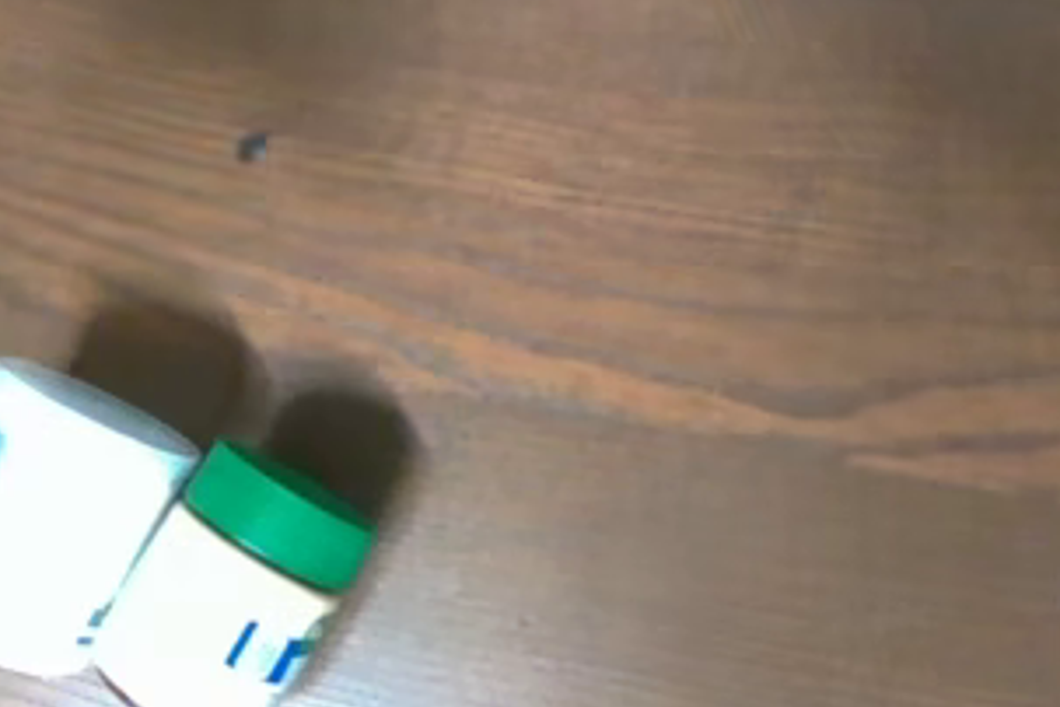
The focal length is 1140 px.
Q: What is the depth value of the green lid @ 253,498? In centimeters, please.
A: 38.0cm
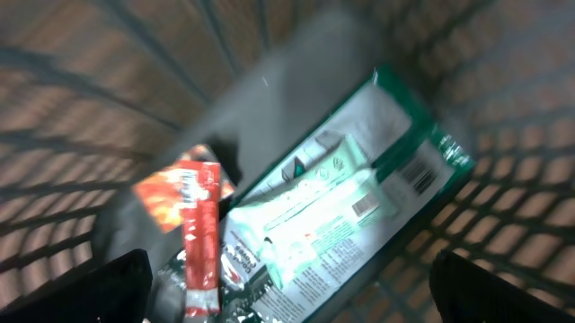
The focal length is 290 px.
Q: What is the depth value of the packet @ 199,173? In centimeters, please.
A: 24.9cm
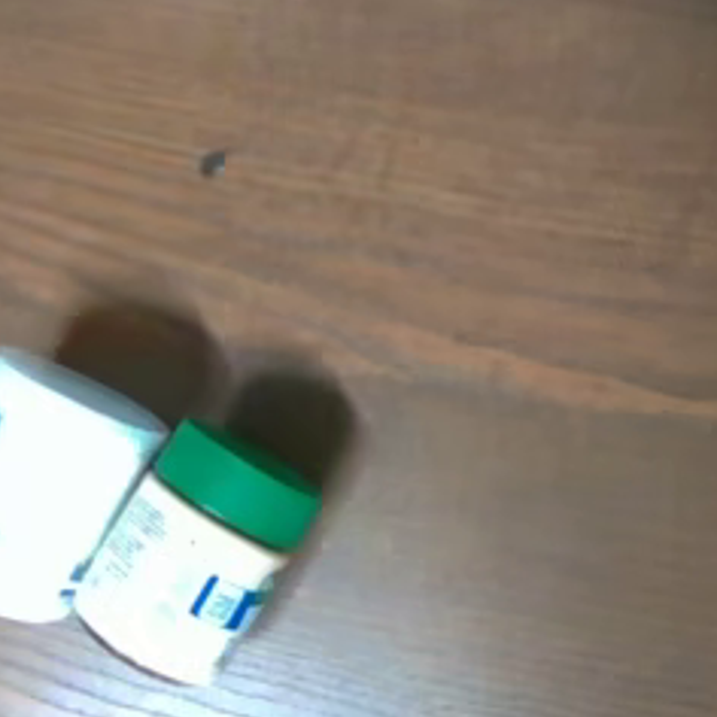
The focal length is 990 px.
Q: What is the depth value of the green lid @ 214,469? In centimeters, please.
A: 38.0cm
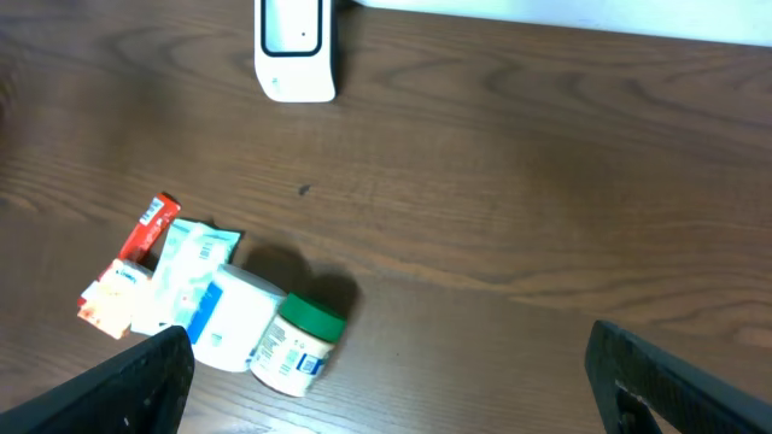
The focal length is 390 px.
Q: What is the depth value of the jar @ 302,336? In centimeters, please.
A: 36.8cm
